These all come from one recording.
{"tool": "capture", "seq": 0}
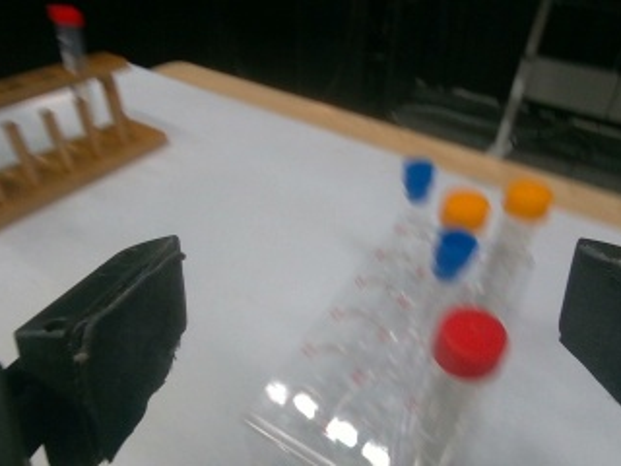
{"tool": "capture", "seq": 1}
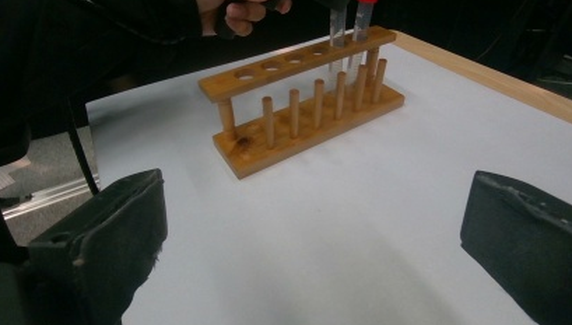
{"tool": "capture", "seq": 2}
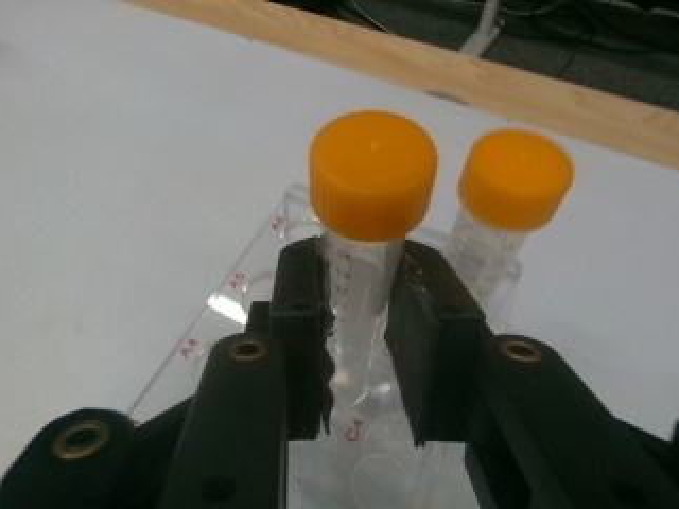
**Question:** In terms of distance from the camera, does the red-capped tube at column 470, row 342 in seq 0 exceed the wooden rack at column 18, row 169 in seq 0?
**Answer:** no

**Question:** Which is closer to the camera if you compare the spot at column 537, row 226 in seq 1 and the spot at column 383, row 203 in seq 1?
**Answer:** The closer one is the spot at column 537, row 226 in seq 1.

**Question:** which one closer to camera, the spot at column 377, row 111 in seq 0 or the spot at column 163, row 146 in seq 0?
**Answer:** The spot at column 163, row 146 in seq 0 is nearer.

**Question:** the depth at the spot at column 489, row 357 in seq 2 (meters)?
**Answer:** 0.071 m or so.

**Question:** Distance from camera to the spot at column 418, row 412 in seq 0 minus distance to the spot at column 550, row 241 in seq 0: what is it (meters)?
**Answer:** My estimate is -0.182 m.

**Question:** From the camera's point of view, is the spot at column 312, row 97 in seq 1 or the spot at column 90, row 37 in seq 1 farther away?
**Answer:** The spot at column 312, row 97 in seq 1 is further.

